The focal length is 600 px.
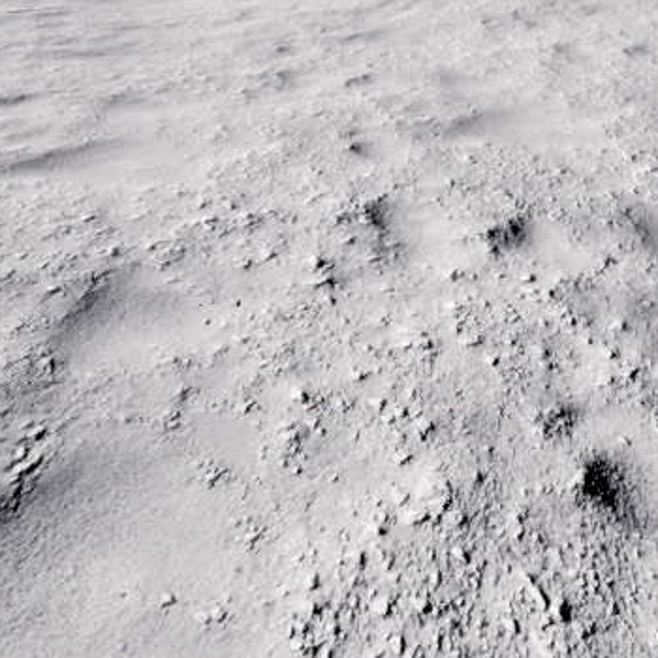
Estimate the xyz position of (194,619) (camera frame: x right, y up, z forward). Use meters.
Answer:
(-0.49, -1.08, 2.32)

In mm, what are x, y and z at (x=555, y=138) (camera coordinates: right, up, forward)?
(2409, 2018, 6121)

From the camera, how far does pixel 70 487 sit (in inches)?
110

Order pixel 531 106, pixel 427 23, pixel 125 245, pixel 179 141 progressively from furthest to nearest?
1. pixel 427 23
2. pixel 531 106
3. pixel 179 141
4. pixel 125 245

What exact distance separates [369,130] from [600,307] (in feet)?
11.4

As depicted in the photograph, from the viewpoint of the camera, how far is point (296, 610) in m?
2.34

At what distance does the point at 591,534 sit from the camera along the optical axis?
99.5 inches

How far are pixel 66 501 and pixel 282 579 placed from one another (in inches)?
40.3

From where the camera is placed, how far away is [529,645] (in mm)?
2190

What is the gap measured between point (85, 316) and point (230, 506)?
1.70 m

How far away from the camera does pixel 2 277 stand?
408 centimetres

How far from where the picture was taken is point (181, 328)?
3713mm

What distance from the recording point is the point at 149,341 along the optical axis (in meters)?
3.61

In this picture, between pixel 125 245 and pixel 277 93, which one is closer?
pixel 125 245

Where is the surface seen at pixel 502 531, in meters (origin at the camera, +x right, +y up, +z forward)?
(0.76, -0.87, 2.56)

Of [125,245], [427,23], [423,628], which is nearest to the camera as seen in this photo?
[423,628]

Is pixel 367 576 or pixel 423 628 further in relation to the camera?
pixel 367 576

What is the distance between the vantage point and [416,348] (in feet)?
11.5

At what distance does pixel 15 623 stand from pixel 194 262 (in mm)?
2521

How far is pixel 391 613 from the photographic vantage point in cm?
231

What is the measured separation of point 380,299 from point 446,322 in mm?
469

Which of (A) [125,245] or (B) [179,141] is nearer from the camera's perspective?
(A) [125,245]

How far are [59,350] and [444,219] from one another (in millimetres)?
2915
